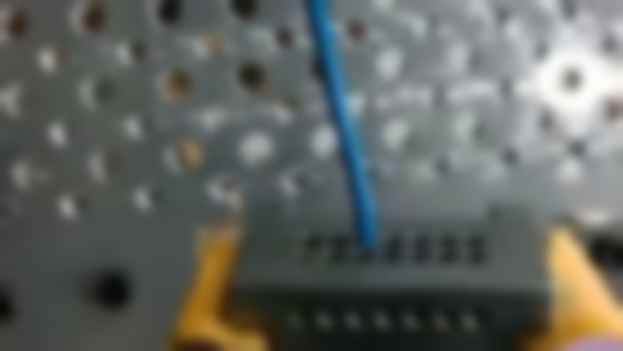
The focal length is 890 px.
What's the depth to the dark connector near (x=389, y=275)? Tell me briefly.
Roughly 4.3 inches from the viewpoint.
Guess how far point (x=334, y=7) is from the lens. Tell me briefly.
About 9.6 inches.
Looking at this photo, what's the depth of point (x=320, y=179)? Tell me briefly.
Looks like 9.9 inches.
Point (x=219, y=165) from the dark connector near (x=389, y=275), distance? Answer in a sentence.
I'd say 5.7 inches.
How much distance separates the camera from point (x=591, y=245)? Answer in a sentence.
Point (x=591, y=245) sits about 9.9 inches away.
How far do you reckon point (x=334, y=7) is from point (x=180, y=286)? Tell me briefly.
Estimated: 3.5 inches.
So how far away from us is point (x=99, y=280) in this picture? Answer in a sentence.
The camera is 10.0 inches from point (x=99, y=280).
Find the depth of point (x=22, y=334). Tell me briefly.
Estimated at 10.0 inches.
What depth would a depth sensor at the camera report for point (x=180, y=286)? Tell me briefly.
Maybe 10.0 inches.
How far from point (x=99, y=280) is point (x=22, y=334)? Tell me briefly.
About 1.0 inches.
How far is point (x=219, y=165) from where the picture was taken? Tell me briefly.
Close to 9.8 inches.
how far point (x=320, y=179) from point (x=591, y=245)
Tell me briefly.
3.1 inches or so.
